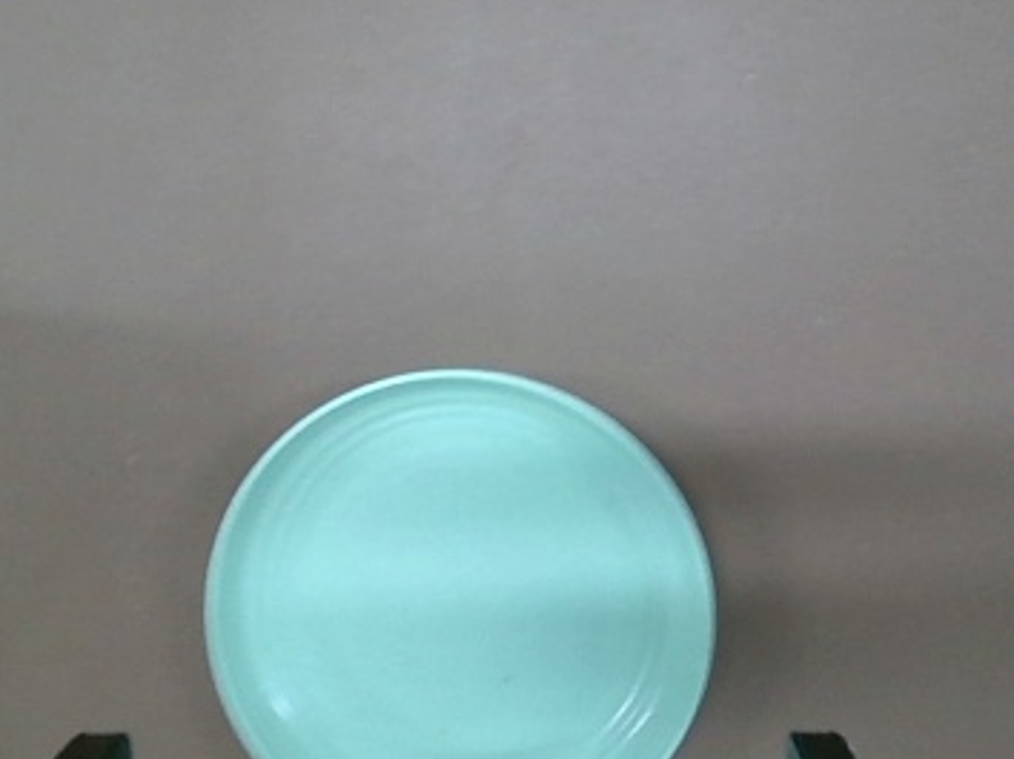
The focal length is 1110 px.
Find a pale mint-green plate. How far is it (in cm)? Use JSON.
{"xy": [462, 597], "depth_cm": 45.1}
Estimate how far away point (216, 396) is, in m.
0.456
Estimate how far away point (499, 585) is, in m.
0.449
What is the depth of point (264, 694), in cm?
45.2
